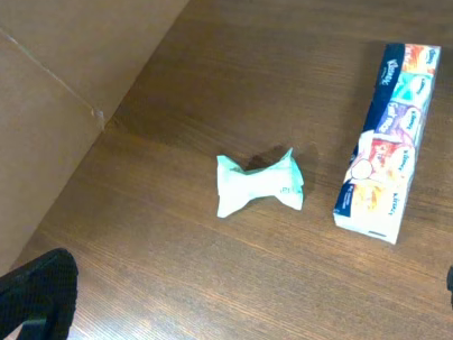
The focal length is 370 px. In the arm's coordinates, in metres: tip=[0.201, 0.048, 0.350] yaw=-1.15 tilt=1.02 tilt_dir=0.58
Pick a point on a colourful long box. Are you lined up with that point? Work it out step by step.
Colourful long box: pixel (369, 209)
Spot straight below the gripper: (355, 336)
Gap right in the image ~ 0.032 m
Gap up in the image ~ 0.123 m
Image right, in the arm's axes = (cos(yaw), sin(yaw)) = (cos(-1.15), sin(-1.15)) = (0.408, -0.913)
Image up, in the arm's axes = (-sin(yaw), cos(yaw)) = (0.913, 0.408)
Move = gap right * image right + gap up * image up = 0.032 * (0.408, -0.913) + 0.123 * (0.913, 0.408) = (0.125, 0.021) m
Goal = tip + move = (0.201, 0.048) + (0.125, 0.021) = (0.326, 0.069) m
Length of the move = sqrt(0.125**2 + 0.021**2) = 0.127 m
Lined up (within 0.02 m)? 0.127 >= 0.02, so no
